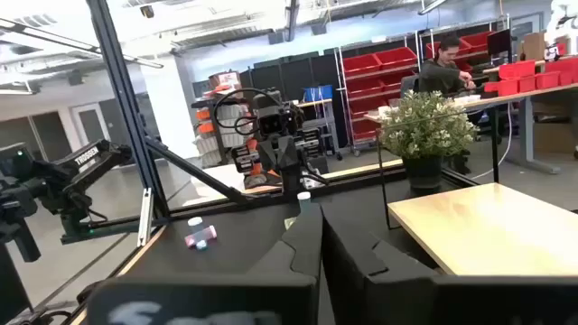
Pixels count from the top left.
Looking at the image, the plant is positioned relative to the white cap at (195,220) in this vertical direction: up.
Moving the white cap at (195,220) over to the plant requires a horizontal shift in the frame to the right.
